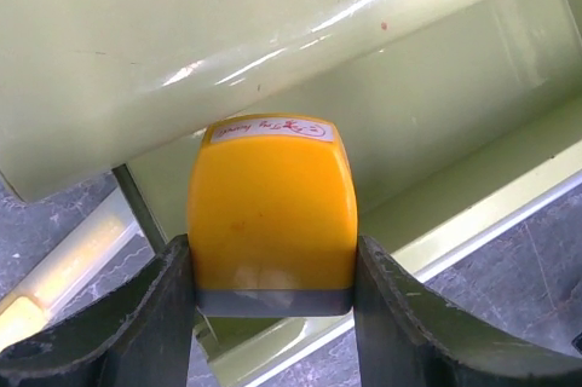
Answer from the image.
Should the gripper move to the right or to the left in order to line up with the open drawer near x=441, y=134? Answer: right
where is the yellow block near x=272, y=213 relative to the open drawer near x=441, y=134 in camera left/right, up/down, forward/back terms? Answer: 0.077 m left, then 0.030 m down, then 0.119 m back
